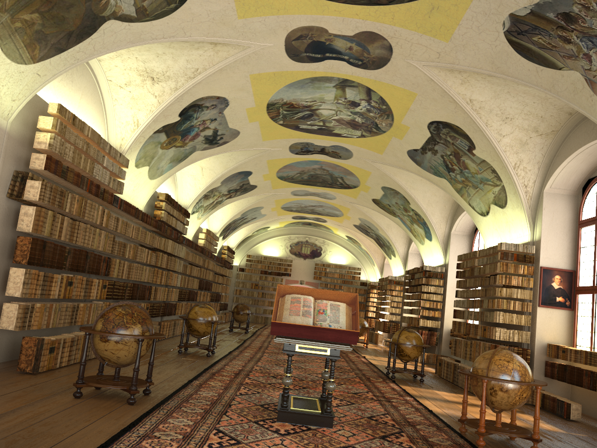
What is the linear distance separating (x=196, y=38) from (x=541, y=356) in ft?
35.5

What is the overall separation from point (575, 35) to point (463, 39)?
218cm

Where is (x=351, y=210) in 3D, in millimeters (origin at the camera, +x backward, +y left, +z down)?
(-28758, -2935, -1337)

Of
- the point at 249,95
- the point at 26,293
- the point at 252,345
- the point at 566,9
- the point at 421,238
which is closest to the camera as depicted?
the point at 566,9

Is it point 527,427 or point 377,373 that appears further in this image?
point 377,373

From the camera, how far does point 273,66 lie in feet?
41.3

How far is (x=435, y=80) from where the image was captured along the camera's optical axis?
11.9m

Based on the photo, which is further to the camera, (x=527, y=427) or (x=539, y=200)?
(x=539, y=200)

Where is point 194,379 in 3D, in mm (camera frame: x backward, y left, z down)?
(-10058, 2025, 2822)

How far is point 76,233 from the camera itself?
10599 millimetres

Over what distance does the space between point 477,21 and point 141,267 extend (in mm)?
10973

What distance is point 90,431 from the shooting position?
5.89m

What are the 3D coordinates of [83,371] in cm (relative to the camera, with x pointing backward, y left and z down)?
(-750, 312, 199)

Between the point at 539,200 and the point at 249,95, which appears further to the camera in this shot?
the point at 249,95

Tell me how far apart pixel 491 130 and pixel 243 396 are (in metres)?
8.61

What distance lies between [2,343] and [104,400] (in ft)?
11.1

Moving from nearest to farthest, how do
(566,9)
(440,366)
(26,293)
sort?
(566,9), (26,293), (440,366)

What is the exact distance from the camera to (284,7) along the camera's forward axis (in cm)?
1013

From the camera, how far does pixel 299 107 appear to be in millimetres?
15343

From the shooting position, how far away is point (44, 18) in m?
8.05

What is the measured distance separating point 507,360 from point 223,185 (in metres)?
16.2

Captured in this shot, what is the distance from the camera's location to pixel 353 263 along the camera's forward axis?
38.6 meters

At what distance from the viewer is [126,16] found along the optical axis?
913cm
